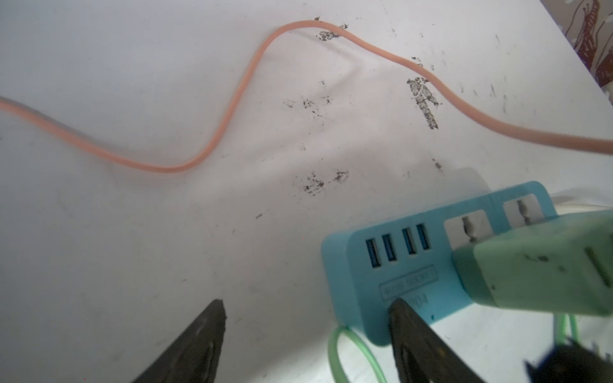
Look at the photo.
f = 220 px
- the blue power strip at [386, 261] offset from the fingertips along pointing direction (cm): 1.6
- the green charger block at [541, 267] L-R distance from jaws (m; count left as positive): -0.090
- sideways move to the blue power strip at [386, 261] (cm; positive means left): -3.9
